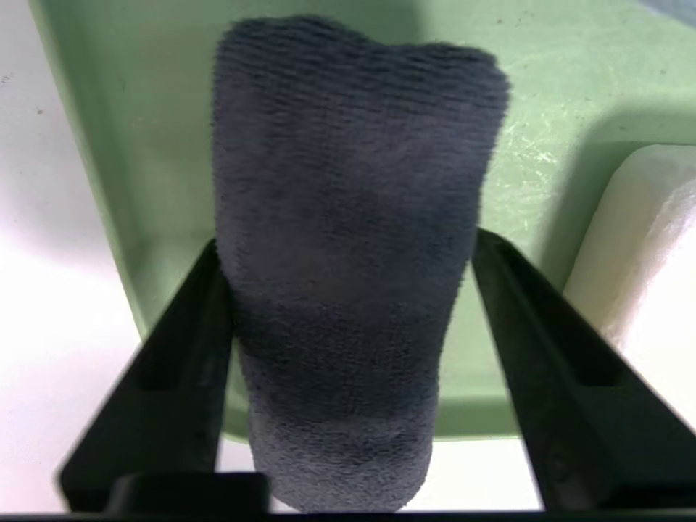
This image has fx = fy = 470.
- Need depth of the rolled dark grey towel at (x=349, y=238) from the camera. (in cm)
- roughly 8.4 centimeters
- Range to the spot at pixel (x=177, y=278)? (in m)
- roughly 0.132 meters
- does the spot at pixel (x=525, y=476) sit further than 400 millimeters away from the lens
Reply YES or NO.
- NO
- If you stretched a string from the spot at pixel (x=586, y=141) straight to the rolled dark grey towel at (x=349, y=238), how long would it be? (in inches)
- roughly 2.9 inches
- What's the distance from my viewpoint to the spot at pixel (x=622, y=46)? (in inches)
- roughly 4.2 inches
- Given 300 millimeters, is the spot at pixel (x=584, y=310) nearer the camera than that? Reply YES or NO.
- YES
